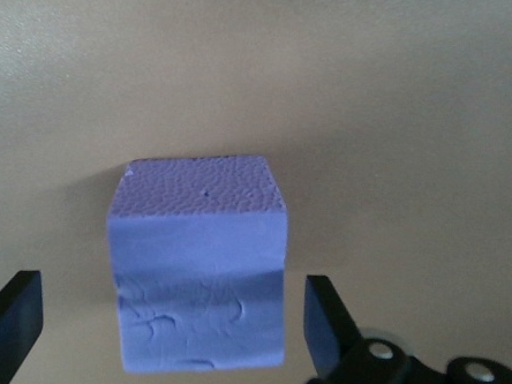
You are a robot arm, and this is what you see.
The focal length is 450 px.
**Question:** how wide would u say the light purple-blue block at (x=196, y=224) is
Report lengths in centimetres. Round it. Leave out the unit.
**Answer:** 6

